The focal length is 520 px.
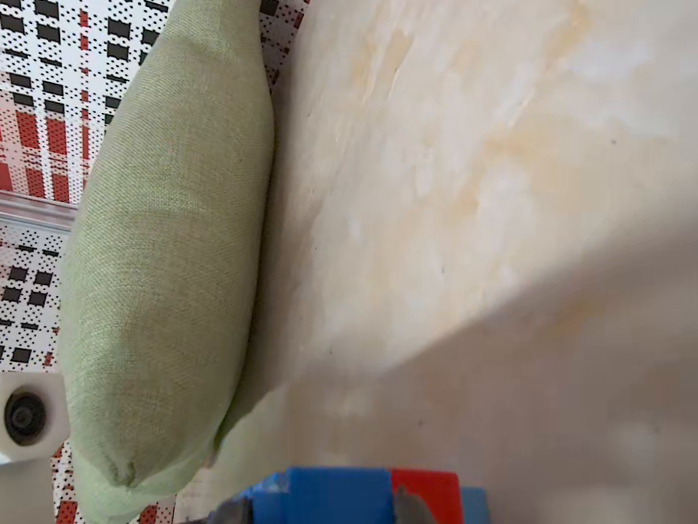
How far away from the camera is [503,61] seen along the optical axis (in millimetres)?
171

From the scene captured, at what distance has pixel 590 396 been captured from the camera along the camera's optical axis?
12.0 cm

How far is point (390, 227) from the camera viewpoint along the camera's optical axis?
0.228m

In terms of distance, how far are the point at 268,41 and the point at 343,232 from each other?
0.344 m

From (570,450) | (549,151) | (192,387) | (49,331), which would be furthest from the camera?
(49,331)

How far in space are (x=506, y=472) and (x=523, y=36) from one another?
12.0 cm

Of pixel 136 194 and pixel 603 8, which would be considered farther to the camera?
pixel 136 194

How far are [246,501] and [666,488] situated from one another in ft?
0.254

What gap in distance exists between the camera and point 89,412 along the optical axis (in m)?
0.270

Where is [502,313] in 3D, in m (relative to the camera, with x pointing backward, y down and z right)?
(-0.151, 0.014, 0.043)

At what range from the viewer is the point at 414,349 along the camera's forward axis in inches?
7.56

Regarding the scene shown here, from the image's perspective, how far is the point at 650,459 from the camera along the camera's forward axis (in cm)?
10.5

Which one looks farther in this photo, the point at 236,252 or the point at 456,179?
the point at 236,252

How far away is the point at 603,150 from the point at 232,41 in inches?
14.33

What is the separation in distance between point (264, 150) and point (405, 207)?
0.241 meters

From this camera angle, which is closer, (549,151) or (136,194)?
(549,151)

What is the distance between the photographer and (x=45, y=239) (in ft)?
2.536

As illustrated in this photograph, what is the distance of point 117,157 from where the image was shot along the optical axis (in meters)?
0.358

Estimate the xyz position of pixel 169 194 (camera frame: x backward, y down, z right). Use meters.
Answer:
(-0.338, -0.043, -0.122)

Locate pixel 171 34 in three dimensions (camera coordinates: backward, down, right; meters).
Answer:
(-0.428, -0.182, -0.153)

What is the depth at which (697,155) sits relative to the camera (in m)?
0.106

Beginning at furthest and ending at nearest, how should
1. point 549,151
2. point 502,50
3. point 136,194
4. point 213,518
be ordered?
point 136,194
point 502,50
point 549,151
point 213,518

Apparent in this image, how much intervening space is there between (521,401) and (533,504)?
0.023m
